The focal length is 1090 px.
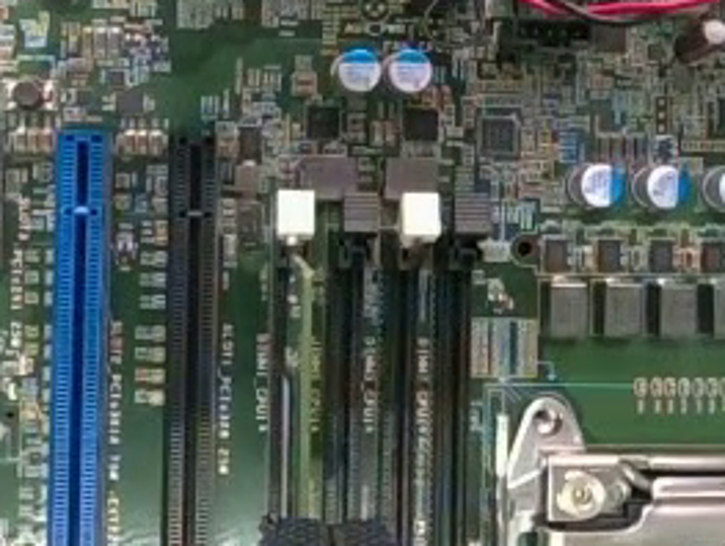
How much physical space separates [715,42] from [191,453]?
12.4cm

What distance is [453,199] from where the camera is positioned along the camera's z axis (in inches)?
7.66

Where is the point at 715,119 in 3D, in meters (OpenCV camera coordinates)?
(0.069, -0.030, 0.216)

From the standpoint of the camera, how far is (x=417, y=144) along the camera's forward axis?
0.688 feet

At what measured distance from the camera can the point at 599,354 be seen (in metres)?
0.217

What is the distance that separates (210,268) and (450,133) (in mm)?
53

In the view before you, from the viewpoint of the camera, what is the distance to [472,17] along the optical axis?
0.686 ft

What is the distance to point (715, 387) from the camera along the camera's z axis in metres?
0.220

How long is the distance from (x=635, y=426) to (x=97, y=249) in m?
0.108

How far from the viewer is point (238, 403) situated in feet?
0.686

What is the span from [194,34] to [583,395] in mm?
102

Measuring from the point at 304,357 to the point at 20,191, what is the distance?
6.2 cm

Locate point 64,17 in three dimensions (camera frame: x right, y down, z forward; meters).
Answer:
(-0.057, -0.049, 0.200)

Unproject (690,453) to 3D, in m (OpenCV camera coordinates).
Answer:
(0.062, 0.034, 0.217)

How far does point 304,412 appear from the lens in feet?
0.688

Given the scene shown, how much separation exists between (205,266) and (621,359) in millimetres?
82

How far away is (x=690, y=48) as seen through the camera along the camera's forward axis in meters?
0.208

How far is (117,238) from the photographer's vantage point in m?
0.204
